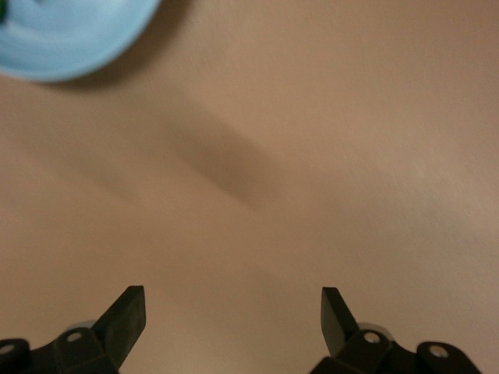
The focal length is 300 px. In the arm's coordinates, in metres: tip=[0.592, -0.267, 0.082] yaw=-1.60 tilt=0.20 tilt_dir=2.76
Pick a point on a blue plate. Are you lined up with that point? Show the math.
Blue plate: at (54, 40)
Where the gripper would land: (247, 236)
Gap right in the image ≈ -0.131 m
Gap up in the image ≈ 0.150 m
Image right, in the arm's axes = (cos(yaw), sin(yaw)) = (cos(-1.60), sin(-1.60)) = (-0.029, -1.000)
Image up, in the arm's axes = (-sin(yaw), cos(yaw)) = (1.000, -0.029)
Move = gap right × image right + gap up × image up = -0.131 × (-0.029, -1.000) + 0.150 × (1.000, -0.029) = (0.154, 0.127) m
New position = tip + move = (0.592, -0.267) + (0.154, 0.127) = (0.746, -0.140) m
Distance to move = √(0.154² + 0.127²) = 0.200 m
Lined up (within 0.02 m)? 0.200 ≥ 0.02, so no
